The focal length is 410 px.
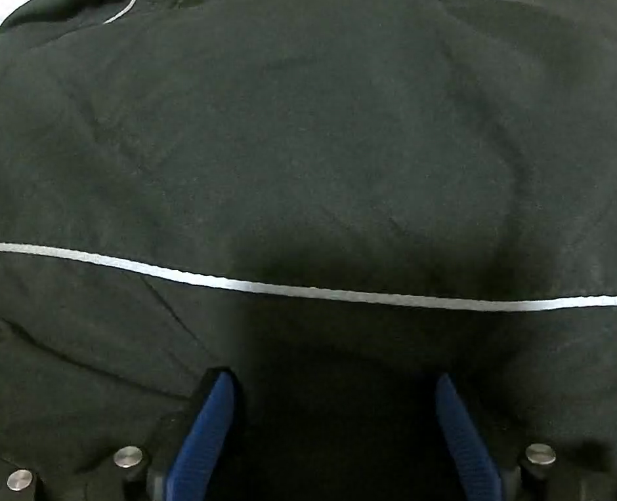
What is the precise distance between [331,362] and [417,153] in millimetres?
76

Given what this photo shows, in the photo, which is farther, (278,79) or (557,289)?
(278,79)

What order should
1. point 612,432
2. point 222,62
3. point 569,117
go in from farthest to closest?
1. point 222,62
2. point 569,117
3. point 612,432

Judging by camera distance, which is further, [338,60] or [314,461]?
[338,60]

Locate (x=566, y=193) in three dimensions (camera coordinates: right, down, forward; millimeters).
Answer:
(91, -22, 122)

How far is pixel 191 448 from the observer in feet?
0.261

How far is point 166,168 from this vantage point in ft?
0.477

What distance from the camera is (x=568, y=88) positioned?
0.428ft

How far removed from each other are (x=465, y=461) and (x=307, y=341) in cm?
6.1

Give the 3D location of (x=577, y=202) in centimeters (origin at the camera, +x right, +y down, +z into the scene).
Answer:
(9.6, -1.9, 12.0)

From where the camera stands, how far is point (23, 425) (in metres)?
0.123

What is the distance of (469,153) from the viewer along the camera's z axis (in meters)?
0.131

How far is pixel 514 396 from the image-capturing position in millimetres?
110

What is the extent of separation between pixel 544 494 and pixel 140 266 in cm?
14.1

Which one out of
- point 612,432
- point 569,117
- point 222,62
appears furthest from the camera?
point 222,62

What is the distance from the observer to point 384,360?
0.120m

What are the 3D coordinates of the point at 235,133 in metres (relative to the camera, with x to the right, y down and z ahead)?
(-0.027, -0.044, 0.145)

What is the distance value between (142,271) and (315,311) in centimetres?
6.6

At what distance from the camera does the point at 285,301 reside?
12.8 centimetres

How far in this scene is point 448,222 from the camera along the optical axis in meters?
0.126

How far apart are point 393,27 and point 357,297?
0.111 metres

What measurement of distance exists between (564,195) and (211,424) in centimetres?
13.5
